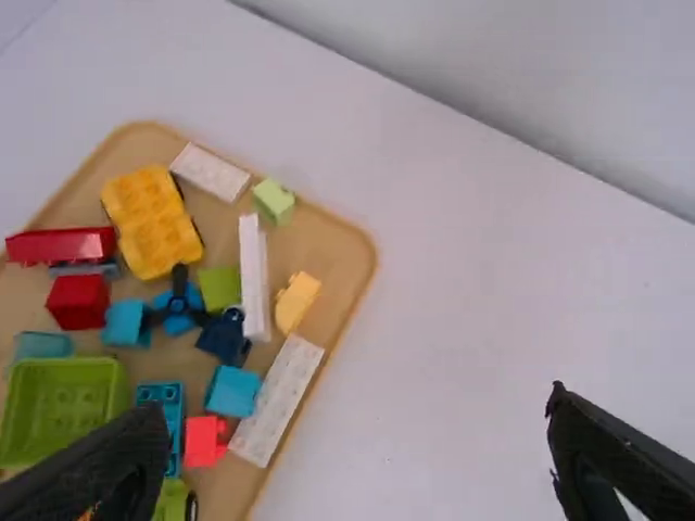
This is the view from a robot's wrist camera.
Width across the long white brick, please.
Close to 3.0 cm.
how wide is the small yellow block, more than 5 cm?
nope
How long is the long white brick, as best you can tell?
close to 9.6 cm
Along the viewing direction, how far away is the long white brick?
About 32.1 cm.
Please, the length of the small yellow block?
I'd say 4.8 cm.
